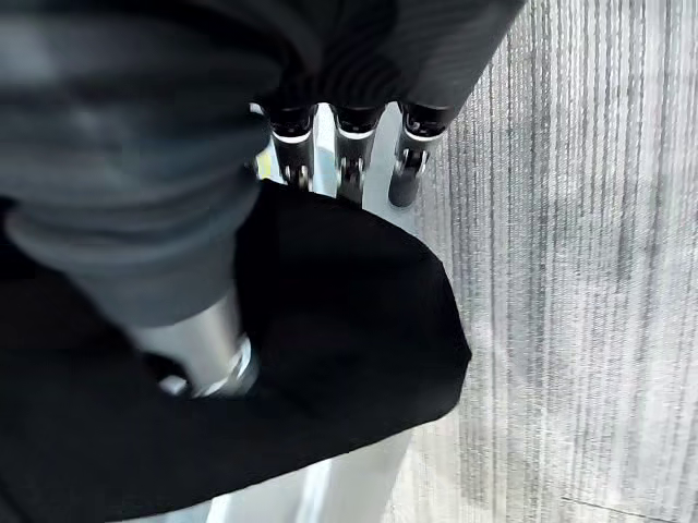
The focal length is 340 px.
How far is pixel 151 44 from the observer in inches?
1.64

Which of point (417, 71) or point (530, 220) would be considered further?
point (530, 220)

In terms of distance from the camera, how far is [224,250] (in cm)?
6.7

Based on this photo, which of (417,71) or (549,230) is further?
(549,230)

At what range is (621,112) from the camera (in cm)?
24.9

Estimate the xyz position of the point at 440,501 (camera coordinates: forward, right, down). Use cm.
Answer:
(44.6, 14.1, 29.1)

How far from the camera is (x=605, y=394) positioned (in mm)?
314

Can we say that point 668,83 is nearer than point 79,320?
No

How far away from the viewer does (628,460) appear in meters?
0.321

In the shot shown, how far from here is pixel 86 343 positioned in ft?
0.316

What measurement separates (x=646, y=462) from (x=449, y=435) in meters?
0.182

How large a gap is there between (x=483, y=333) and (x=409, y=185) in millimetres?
245

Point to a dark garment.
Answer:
(327, 327)

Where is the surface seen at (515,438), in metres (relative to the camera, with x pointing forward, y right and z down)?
(0.369, 0.199, 0.173)

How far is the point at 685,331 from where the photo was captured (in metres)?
0.271

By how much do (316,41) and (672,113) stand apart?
12.15 inches

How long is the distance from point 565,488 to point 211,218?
0.466m

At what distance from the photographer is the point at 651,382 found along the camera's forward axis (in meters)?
0.293
